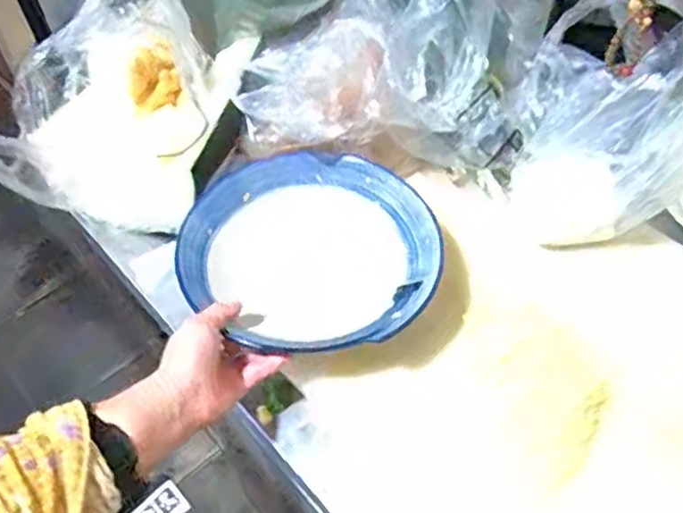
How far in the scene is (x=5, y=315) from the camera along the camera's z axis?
66.01 inches

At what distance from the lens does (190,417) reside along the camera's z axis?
51.6cm

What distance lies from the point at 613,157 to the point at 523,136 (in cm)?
11.1

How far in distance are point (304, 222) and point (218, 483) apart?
858mm

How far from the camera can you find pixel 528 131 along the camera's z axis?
2.525ft

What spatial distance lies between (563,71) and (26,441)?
0.631 m

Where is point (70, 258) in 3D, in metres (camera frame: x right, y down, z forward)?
(-0.684, 0.006, 1.712)

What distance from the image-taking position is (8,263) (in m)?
1.682

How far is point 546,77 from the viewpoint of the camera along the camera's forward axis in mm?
773

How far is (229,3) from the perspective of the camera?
2.512 feet

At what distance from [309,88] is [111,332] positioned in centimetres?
116.2

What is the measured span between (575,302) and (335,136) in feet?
0.955

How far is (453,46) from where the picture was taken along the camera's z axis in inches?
29.36

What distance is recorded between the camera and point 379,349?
67.5 centimetres

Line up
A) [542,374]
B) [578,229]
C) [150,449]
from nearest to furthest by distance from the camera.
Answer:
[150,449] < [542,374] < [578,229]

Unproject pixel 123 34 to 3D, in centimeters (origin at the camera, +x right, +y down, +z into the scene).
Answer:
(-22.3, -22.8, 69.8)

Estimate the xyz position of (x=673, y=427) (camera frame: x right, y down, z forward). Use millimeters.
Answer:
(305, 157, 655)

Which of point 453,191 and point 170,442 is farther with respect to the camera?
point 453,191

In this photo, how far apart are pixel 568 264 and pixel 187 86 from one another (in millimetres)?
427

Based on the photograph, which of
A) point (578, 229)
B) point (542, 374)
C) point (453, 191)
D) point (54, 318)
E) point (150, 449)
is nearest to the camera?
point (150, 449)

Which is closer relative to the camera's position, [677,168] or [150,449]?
[150,449]

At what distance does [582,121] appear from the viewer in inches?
27.93

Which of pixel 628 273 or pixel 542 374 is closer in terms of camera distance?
pixel 542 374
